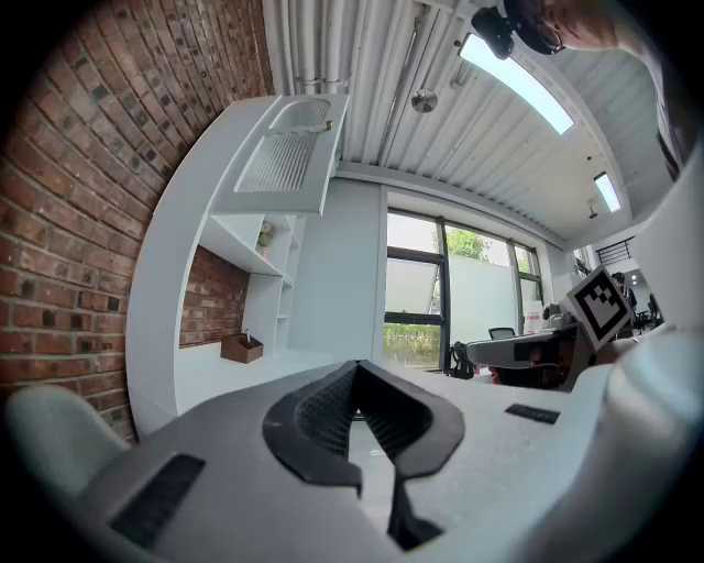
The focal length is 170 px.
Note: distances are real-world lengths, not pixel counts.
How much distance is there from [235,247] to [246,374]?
536 millimetres

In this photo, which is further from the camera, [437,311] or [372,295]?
[437,311]

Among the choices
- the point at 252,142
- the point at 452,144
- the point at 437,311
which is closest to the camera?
the point at 252,142

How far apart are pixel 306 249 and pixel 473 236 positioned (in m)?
2.706

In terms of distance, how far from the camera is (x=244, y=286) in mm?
1065

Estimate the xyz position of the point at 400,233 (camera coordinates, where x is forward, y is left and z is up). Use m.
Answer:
(2.292, -0.684, 0.645)

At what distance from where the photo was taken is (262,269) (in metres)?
0.890

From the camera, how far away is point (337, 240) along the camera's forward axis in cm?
177.7

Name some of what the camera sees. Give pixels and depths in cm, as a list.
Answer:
- door (287,161): 37.4 cm

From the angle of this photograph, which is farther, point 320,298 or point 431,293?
point 431,293

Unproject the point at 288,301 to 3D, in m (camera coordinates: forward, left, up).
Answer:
(1.247, 0.504, -0.183)

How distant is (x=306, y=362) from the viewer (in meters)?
0.954

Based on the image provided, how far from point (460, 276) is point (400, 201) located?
1.427 meters

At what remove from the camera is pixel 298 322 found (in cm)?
154.5

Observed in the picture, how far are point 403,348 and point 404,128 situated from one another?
101.11 inches

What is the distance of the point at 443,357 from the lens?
6.362 ft

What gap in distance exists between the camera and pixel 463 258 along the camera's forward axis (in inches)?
92.64

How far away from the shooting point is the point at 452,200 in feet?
6.841
